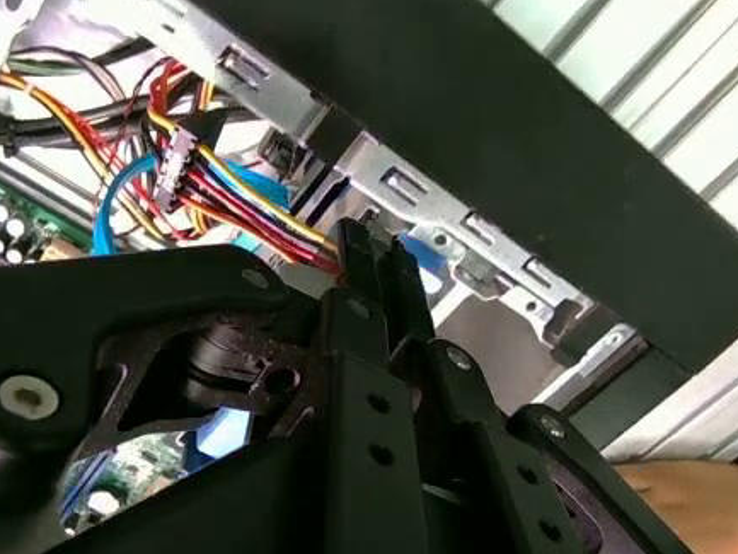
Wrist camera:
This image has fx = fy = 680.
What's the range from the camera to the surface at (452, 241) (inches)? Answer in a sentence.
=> Relative to the camera, the surface at (452, 241) sits at a depth of 7.5 inches.
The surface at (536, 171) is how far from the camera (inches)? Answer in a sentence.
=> The distance from the camera to the surface at (536, 171) is 6.6 inches.
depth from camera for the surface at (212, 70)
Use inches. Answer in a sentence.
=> The camera is separated from the surface at (212, 70) by 6.0 inches.
